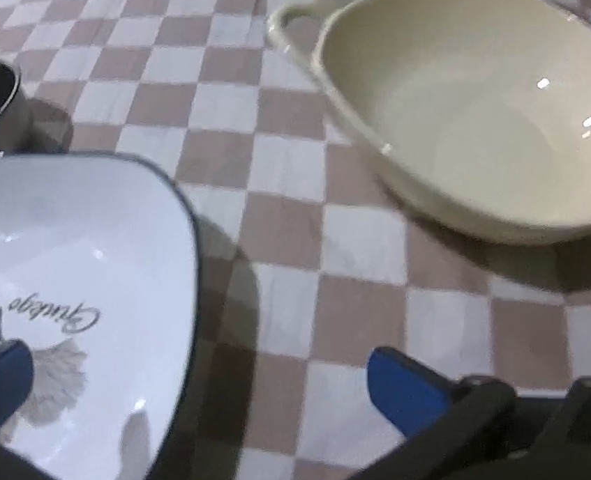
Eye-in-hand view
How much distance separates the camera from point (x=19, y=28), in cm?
36.5
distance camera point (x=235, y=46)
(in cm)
32.8
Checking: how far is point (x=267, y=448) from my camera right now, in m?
0.187
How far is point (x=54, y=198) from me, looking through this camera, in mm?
217
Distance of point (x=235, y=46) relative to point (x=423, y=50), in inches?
4.9
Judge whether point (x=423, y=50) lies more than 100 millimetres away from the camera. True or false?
True.
